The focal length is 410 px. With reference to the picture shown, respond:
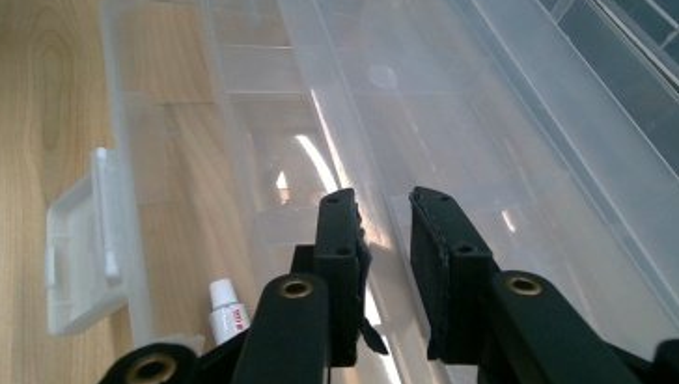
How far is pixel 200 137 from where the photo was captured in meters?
0.321

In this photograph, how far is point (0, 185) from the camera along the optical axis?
255 millimetres

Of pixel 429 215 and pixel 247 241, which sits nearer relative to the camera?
pixel 429 215

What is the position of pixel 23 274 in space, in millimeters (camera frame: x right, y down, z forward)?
(-178, 47, 231)

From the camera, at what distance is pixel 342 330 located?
0.077 metres

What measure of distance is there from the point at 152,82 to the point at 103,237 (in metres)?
0.217

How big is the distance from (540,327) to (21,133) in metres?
0.334

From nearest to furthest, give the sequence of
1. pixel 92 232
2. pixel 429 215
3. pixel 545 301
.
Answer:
pixel 545 301
pixel 429 215
pixel 92 232

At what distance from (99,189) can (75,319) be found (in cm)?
5.6

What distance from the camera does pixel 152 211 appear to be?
0.275 metres

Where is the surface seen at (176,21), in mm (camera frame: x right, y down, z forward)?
(-155, -163, 389)

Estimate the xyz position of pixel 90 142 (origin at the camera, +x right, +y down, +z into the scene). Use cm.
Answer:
(-17.6, -3.5, 29.0)

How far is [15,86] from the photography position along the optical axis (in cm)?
29.7

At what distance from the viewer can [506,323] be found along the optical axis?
0.206 ft

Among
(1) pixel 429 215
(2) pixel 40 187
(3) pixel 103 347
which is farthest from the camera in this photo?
(2) pixel 40 187

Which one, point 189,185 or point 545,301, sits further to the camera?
point 189,185

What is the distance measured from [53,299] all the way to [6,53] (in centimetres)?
23.5

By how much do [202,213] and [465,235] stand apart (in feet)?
0.780

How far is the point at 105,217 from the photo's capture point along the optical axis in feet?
0.537

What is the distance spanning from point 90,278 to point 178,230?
0.102 metres

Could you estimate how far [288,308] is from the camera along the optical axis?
6.5 centimetres

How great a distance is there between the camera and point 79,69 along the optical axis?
0.322m

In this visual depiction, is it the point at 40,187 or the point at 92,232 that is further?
the point at 40,187
